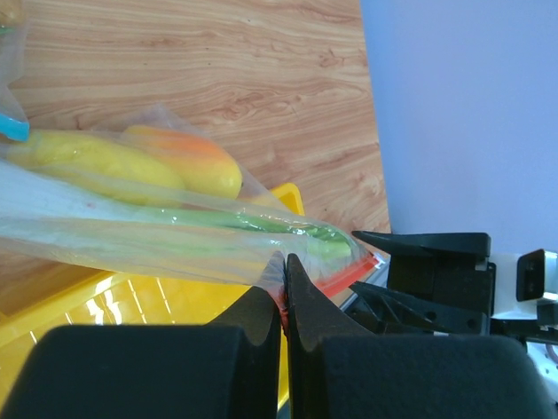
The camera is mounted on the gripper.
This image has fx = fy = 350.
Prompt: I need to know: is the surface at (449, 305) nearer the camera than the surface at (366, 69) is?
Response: Yes

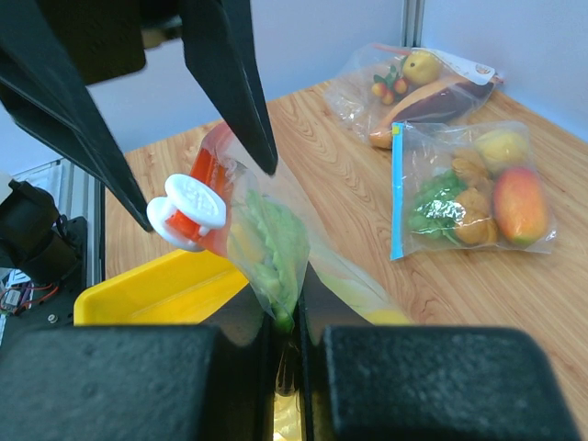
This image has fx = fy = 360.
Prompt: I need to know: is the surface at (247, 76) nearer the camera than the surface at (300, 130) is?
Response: Yes

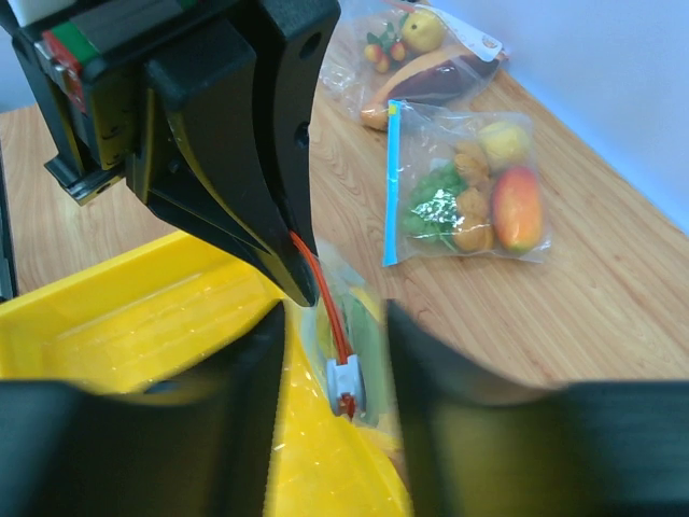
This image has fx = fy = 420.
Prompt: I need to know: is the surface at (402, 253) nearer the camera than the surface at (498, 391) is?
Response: No

